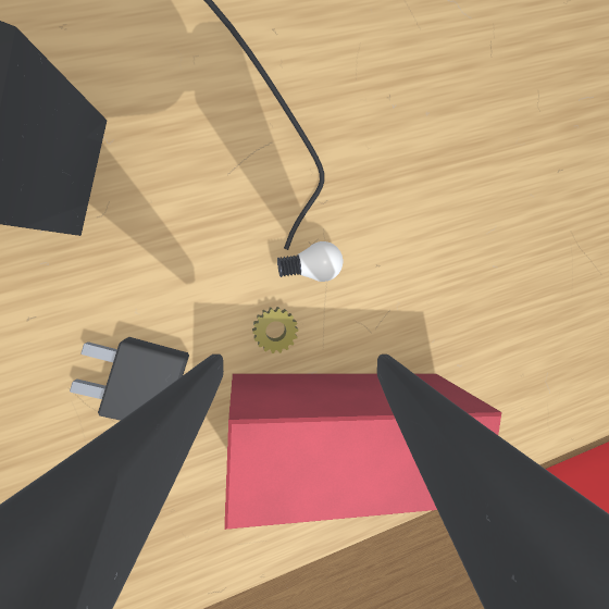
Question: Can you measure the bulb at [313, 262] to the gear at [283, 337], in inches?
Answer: 1.9 in

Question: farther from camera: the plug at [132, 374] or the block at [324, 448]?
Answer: the plug

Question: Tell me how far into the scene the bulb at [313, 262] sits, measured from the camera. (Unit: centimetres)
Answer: 18.0 cm

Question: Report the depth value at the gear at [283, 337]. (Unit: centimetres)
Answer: 19.6 cm

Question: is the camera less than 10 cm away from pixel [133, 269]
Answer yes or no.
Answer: no

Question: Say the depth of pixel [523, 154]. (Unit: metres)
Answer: 0.218 m

